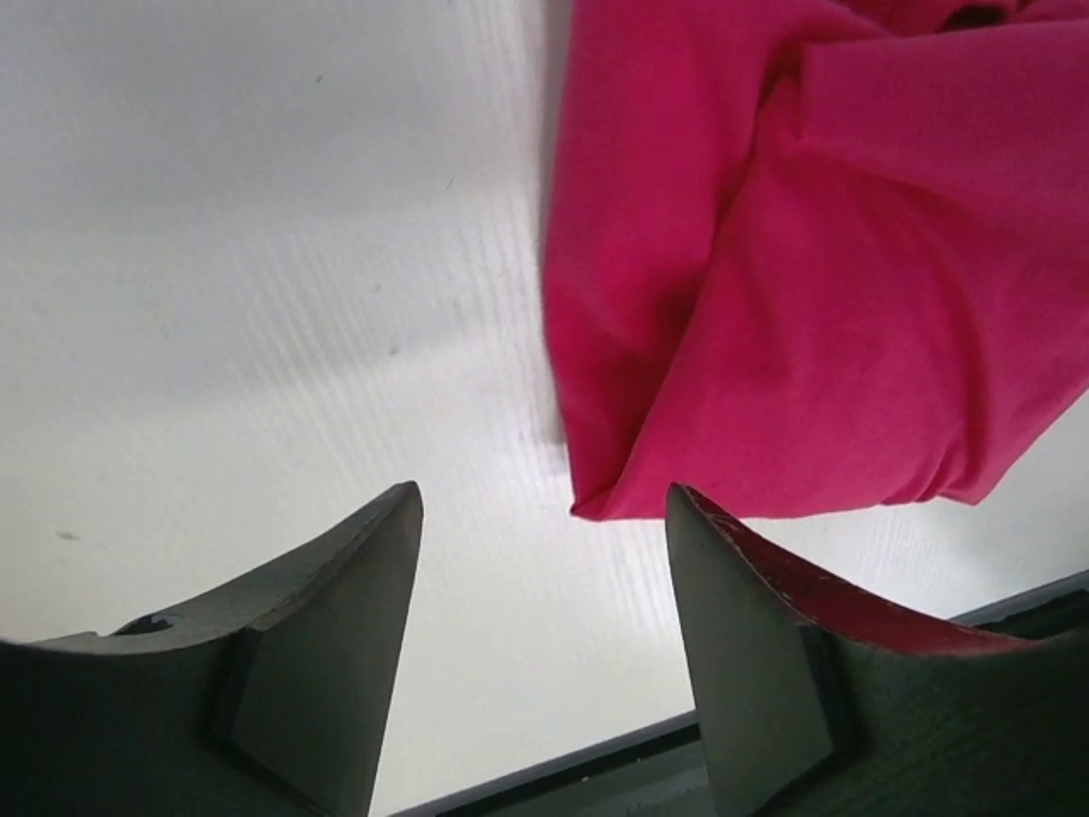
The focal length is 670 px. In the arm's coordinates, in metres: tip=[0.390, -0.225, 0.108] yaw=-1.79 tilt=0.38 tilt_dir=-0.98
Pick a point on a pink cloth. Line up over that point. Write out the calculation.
Pink cloth: pixel (819, 254)
Where the gripper would land: (472, 321)
Error right in the picture ≈ 0.088 m
Error up in the picture ≈ 0.033 m
Picture right, in the arm's axes = (cos(yaw), sin(yaw)) = (cos(-1.79), sin(-1.79)) = (-0.217, -0.976)
Picture up, in the arm's axes = (-sin(yaw), cos(yaw)) = (0.976, -0.217)
Move = error right × picture right + error up × picture up = 0.088 × (-0.217, -0.976) + 0.033 × (0.976, -0.217) = (0.013, -0.093) m
Goal = tip + move = (0.390, -0.225) + (0.013, -0.093) = (0.403, -0.318) m
Length of the move = √(0.013² + (-0.093)²) = 0.094 m
Lined up before the move (within 0.02 m)? 0.094 ≥ 0.02, so no
